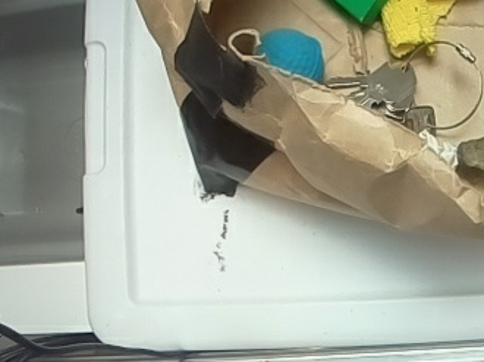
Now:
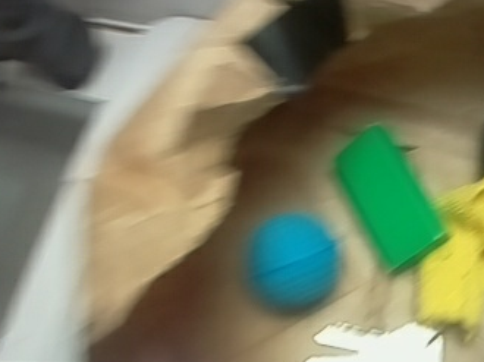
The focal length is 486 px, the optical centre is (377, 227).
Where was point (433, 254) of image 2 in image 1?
[388, 1]
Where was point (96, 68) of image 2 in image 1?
out of view
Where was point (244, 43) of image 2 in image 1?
out of view
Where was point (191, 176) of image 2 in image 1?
out of view
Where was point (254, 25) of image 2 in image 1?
out of view
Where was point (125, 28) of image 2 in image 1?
out of view
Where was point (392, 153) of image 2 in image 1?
out of view
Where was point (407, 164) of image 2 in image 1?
out of view
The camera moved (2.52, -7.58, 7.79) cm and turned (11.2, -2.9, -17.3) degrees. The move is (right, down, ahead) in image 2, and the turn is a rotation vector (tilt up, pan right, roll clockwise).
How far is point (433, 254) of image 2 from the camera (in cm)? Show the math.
Same point in image 1: (388, 1)
Lens distortion: small
Corrected for the turn = (388, 1) rotated by (-11.2, 2.9, 17.3) degrees = (460, 122)
Shift in y = 122 - 254 = -132 px
Pixels from centre = 122 - 227 = -105 px
Depth = (focal length × move down - pixels from centre × move ahead) / shift = (486 × (-7.58) - (-105) × 7.79) / (-132) = (-3683.88 - (-817.95)) / (-132) = -2865.93 / (-132) = 21.7 cm
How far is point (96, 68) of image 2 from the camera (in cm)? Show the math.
Same point in image 1: out of view, so can't triangulate
Depth ≈ 27.4 cm
